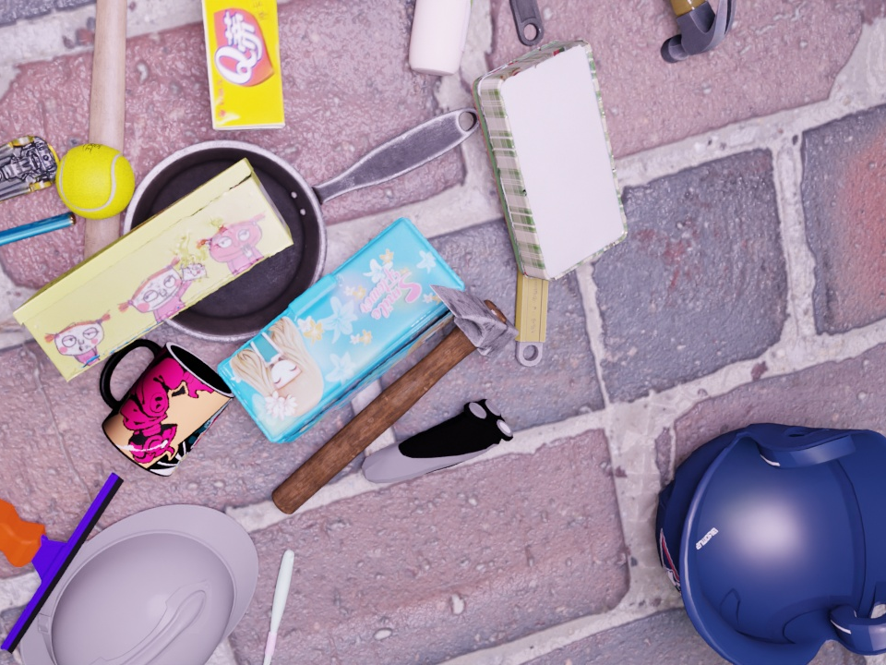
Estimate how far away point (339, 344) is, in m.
0.775
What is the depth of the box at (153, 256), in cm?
71.5
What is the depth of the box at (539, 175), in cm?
80.3
